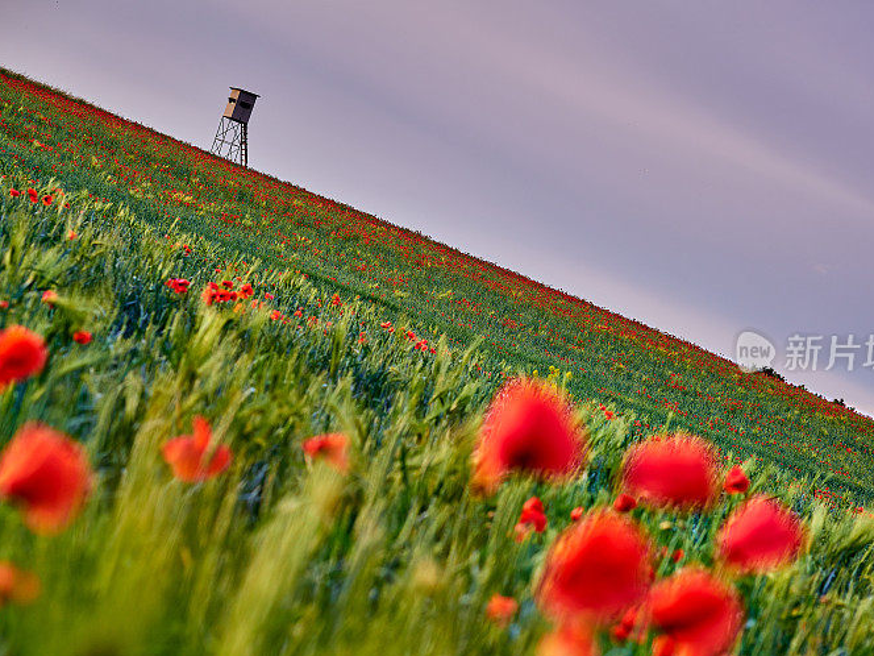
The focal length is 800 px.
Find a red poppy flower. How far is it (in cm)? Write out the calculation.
Pixel: (595, 569)
Edges: (544, 610), (641, 532)
Apparent size = √((641 − 544)² + (610 − 532)²) = 124 px
Actual size ≈ 7.0 cm
Distance = focal length × actual size ÷ apparent size = 800 × 7.0 ÷ 124 = 45.2 cm
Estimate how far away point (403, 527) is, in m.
0.58
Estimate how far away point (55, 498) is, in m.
0.37
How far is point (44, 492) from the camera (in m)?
0.37
